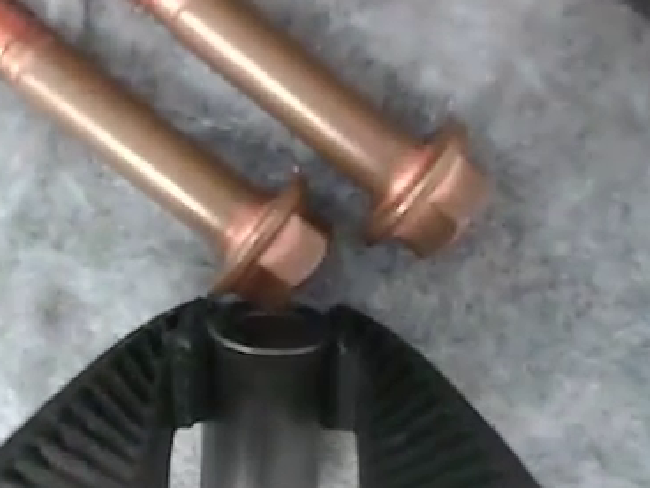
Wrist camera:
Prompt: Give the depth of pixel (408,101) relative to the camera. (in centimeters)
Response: ~12.1 cm

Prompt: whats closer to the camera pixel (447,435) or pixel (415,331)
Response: pixel (447,435)

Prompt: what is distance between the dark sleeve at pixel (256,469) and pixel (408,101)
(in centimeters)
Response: ~5.9 cm

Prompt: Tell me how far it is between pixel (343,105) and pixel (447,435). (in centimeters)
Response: ~4.6 cm

